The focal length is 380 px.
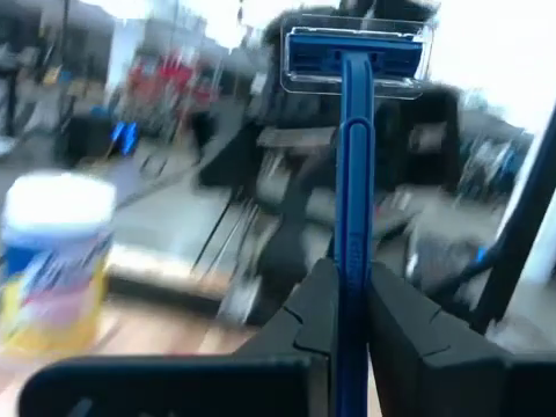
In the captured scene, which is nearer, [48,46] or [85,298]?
[85,298]

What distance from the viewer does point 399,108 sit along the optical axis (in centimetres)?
20.7

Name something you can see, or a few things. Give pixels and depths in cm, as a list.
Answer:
- blue razor (355, 174): 9.9 cm

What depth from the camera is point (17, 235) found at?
0.437 m

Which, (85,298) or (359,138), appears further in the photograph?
(85,298)

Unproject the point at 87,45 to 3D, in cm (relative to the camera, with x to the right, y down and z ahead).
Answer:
(-184.4, -158.8, 384.6)

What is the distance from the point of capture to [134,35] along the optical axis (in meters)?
3.859

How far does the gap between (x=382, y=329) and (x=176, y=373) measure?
0.052 metres

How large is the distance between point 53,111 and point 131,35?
1.074 meters

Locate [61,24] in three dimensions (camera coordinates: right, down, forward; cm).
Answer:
(-204.0, -174.8, 377.5)

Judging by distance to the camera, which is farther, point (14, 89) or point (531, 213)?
point (14, 89)

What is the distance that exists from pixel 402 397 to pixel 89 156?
14.752 ft

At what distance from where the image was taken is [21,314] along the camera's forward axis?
17.81 inches

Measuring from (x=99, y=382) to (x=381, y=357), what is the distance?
5.9 cm

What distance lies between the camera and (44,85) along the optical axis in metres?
3.844

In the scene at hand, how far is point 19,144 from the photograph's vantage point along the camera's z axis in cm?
390.7

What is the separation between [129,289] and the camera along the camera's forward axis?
26.35 inches

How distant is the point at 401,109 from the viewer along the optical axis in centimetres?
20.7
